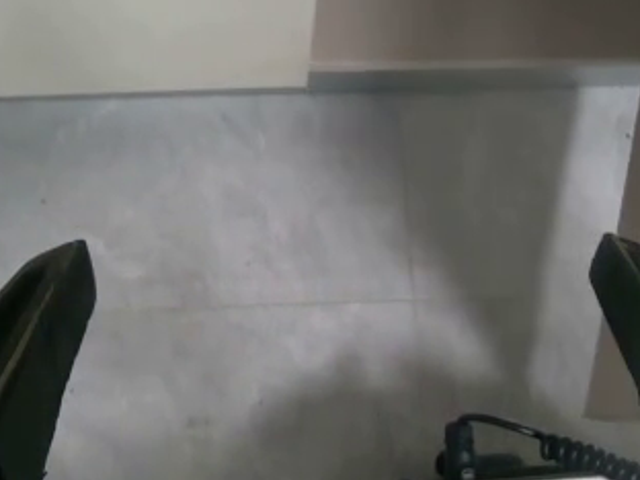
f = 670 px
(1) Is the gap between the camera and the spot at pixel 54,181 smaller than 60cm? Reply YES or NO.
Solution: NO.
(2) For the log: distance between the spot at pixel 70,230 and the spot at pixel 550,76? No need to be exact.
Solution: They're about 59cm apart.
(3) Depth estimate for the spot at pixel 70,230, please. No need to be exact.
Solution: Estimated at 77cm.
